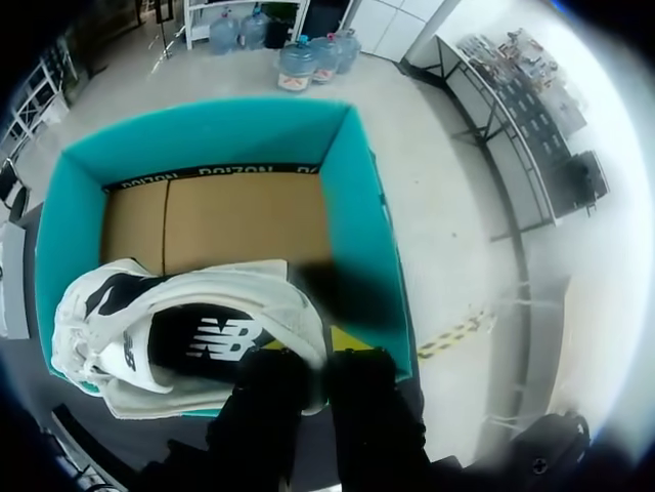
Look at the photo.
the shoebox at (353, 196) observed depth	23.4 cm.
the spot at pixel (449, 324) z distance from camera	128.5 cm.
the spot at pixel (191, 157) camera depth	24.0 cm.
